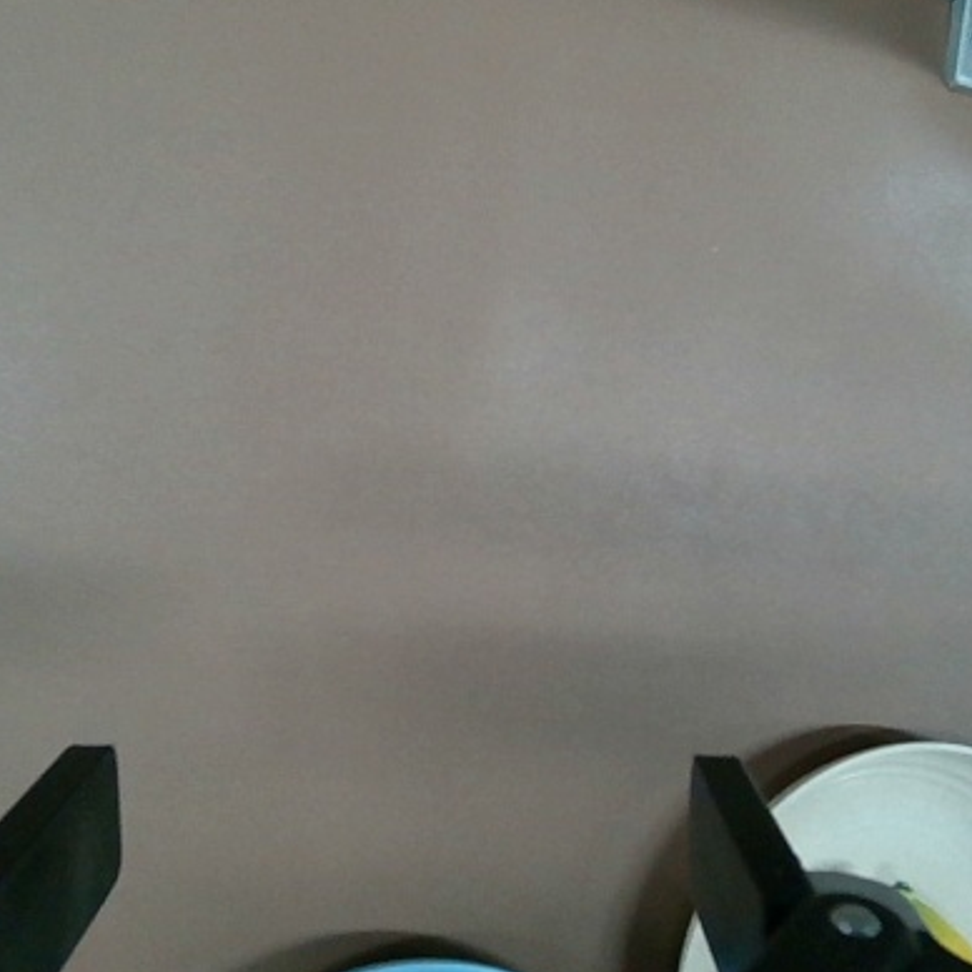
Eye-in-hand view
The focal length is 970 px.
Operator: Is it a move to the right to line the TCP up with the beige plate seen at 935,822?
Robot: yes
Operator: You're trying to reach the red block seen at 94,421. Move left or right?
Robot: red block not found
